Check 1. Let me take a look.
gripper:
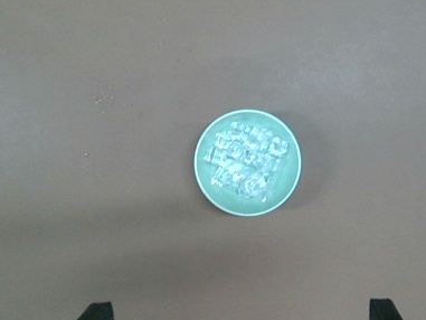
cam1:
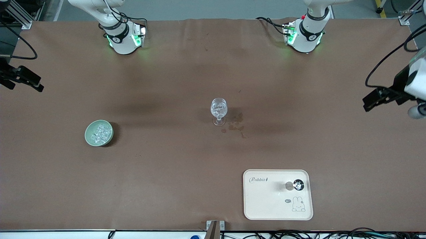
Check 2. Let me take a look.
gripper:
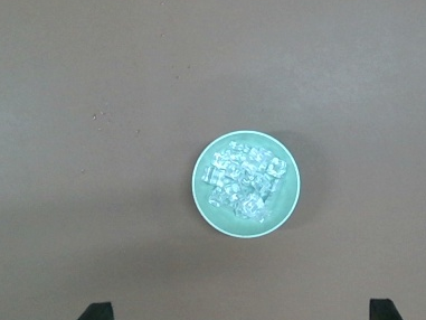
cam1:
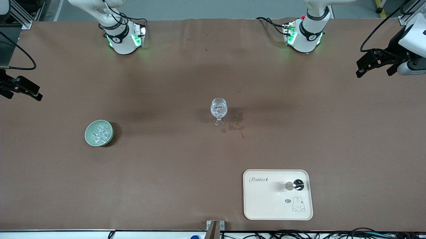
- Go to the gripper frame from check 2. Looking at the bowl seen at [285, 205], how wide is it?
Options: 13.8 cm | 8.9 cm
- 13.8 cm
